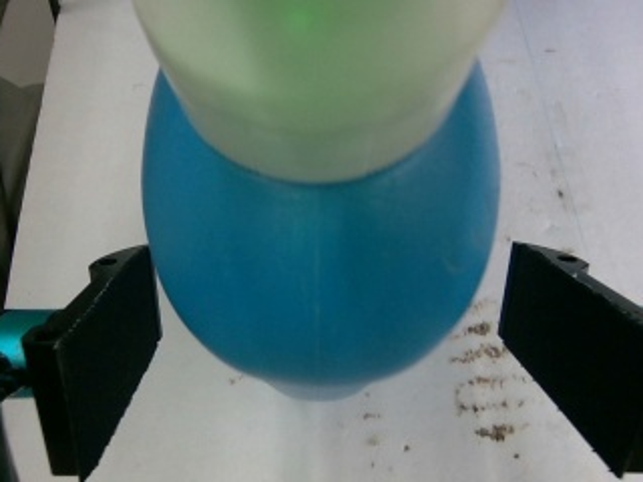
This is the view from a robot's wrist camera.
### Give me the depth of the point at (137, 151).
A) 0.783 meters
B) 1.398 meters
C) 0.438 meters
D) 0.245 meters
D

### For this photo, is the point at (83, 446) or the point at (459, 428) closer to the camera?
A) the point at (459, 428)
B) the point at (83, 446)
B

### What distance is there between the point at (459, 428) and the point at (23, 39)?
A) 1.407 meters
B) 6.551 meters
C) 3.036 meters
A

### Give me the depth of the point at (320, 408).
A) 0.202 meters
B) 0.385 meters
A

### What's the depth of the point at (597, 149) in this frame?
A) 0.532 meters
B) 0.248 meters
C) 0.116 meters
B

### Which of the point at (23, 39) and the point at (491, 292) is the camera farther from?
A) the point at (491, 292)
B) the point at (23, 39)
B

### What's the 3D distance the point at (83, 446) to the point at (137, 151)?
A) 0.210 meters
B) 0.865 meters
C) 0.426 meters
A

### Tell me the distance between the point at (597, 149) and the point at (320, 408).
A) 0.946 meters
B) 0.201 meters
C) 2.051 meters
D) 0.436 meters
B

